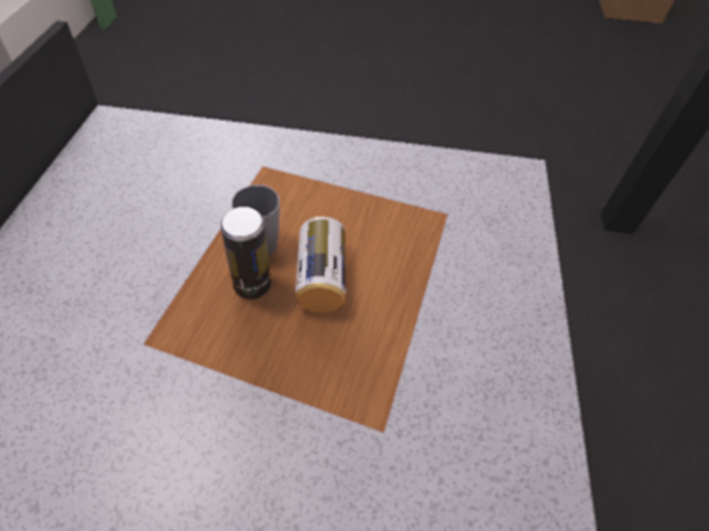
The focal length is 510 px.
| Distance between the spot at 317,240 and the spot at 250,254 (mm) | 104 |
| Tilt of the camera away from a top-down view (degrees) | 38 |
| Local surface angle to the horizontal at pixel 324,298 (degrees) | 90 |
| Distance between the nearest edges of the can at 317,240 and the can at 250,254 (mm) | 38 |
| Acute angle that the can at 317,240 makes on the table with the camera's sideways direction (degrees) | 89 |
